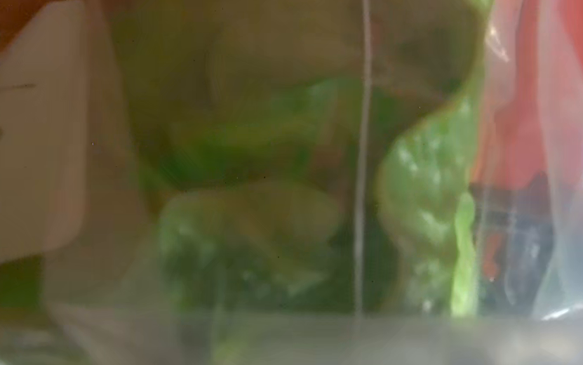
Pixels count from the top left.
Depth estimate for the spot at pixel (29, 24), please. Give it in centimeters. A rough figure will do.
Close to 10 centimeters.
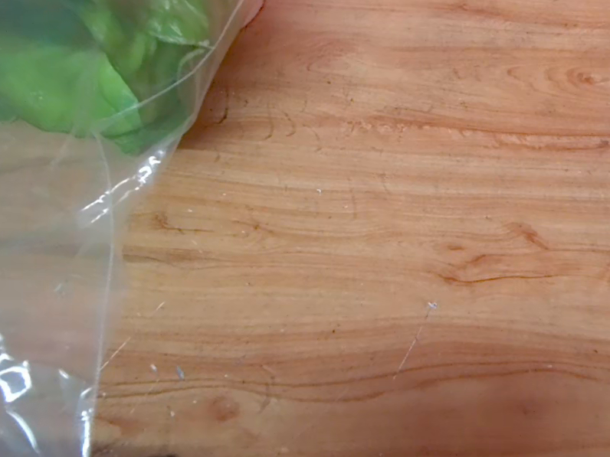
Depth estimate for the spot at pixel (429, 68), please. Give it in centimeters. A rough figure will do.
Close to 29 centimeters.
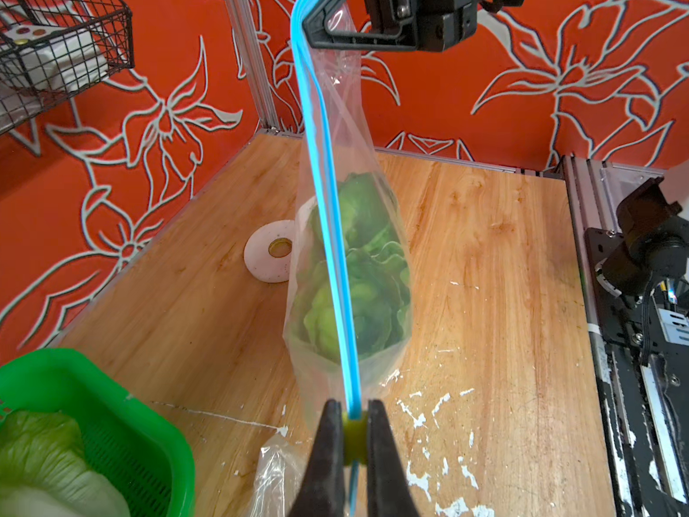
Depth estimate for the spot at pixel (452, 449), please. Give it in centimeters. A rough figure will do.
Close to 33 centimeters.
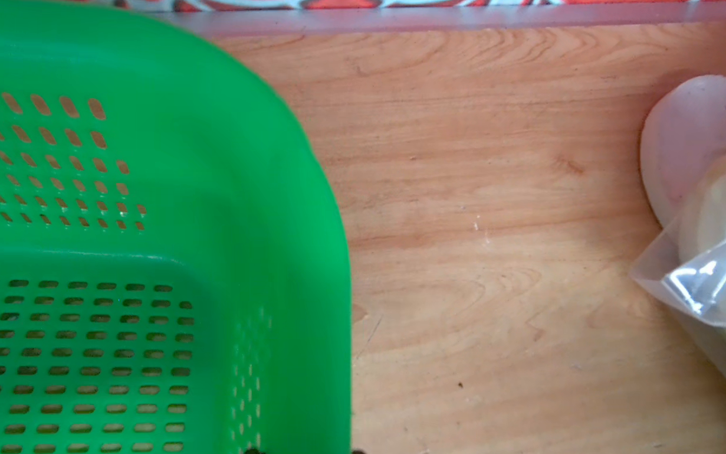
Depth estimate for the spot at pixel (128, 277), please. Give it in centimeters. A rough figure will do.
Close to 15 centimeters.
